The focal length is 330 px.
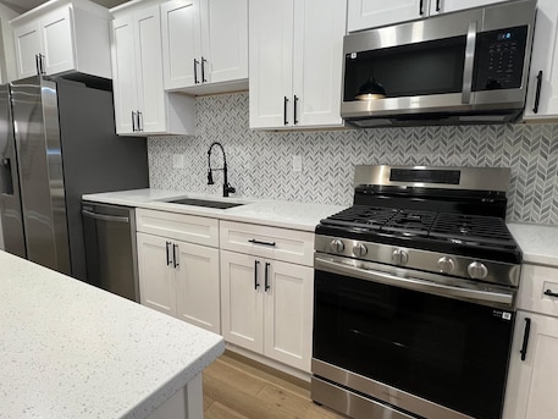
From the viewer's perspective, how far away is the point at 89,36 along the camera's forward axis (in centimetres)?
253

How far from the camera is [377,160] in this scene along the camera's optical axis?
2.01m

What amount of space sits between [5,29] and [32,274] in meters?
3.26

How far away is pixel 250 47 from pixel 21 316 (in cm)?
185

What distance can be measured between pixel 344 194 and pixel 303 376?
1117 mm

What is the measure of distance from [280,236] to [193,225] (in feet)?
2.08

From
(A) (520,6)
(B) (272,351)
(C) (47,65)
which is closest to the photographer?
(A) (520,6)

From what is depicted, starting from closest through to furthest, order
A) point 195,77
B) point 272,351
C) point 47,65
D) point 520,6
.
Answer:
point 520,6, point 272,351, point 195,77, point 47,65

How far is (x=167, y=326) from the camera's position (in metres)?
0.68

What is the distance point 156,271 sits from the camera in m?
2.29

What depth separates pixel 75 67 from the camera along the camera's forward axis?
2485 mm

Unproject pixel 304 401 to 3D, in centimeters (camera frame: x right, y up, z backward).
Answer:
(13, -103, -176)

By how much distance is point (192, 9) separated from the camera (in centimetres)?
219

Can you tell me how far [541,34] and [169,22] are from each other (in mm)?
2203

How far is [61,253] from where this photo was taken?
8.41 feet

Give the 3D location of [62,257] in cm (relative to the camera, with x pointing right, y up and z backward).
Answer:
(-173, -38, -257)

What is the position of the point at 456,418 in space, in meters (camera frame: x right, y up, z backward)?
(0.73, -0.86, -1.37)

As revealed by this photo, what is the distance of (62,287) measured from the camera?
86 centimetres

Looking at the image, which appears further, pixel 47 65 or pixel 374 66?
pixel 47 65

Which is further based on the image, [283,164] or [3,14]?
[3,14]

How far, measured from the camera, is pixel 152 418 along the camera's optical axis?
0.55m

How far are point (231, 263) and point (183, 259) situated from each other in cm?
39

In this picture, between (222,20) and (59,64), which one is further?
(59,64)
